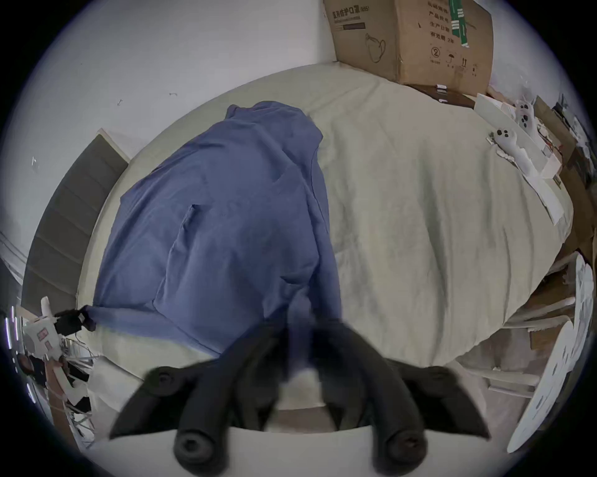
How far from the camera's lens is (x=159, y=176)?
1.122 ft

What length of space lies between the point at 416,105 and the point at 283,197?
1.254ft

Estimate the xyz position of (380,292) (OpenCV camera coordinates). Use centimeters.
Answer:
(7.2, 4.7, 13.9)

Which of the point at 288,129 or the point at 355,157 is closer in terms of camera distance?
the point at 355,157

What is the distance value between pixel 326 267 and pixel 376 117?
0.945 feet

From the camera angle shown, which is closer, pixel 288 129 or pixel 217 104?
pixel 288 129

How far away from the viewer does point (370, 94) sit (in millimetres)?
306

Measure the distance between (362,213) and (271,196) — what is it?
0.112 meters

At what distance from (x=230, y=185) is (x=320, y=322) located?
23.3 centimetres

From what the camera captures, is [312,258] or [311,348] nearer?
[311,348]

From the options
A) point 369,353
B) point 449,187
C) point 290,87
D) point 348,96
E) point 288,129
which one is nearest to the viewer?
point 369,353

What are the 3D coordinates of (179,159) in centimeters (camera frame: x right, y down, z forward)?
(-30.0, -20.0, 35.1)

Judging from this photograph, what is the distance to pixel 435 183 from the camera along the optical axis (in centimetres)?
17.0

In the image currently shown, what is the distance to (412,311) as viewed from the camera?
12.5 cm

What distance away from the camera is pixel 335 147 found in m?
0.228

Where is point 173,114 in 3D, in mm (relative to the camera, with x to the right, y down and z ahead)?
(-756, -752, 707)

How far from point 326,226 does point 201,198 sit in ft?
0.679

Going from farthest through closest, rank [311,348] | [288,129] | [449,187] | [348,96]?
[348,96] → [288,129] → [449,187] → [311,348]

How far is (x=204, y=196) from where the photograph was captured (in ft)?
0.830

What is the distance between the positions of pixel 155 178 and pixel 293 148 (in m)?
0.377

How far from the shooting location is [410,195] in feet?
0.561

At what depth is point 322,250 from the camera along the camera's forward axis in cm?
16.9

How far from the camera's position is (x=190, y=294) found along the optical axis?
179 mm
